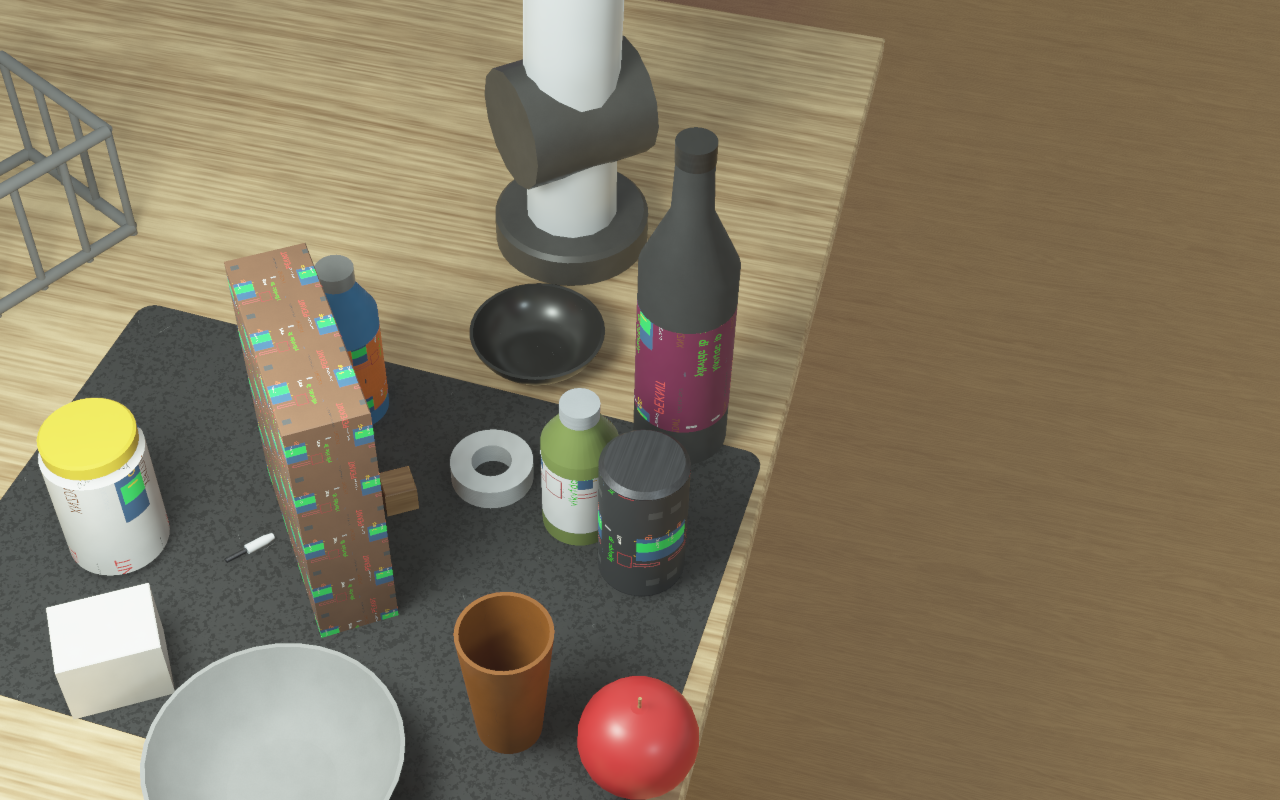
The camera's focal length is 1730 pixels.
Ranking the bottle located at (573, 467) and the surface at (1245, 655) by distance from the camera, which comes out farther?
the surface at (1245, 655)
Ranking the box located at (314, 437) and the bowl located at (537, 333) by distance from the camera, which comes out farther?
the bowl
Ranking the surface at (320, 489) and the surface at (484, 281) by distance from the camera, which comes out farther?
the surface at (484, 281)
